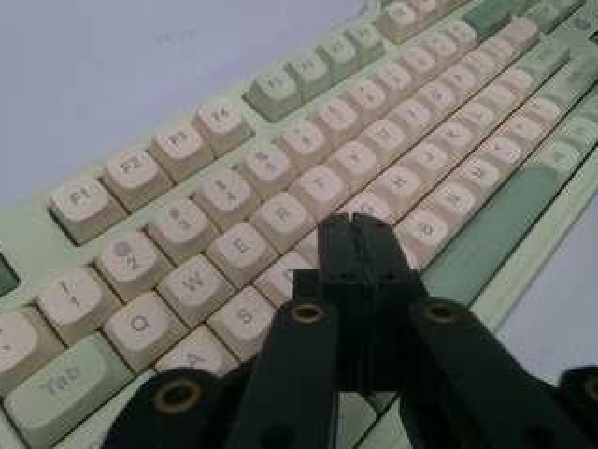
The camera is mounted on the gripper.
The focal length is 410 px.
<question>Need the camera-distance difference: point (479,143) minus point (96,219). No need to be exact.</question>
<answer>4 centimeters.</answer>
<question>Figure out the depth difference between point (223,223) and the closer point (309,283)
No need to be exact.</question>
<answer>5 centimeters.</answer>
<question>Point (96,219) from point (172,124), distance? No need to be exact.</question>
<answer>4 centimeters.</answer>
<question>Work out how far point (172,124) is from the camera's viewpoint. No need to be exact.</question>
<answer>15 centimeters.</answer>
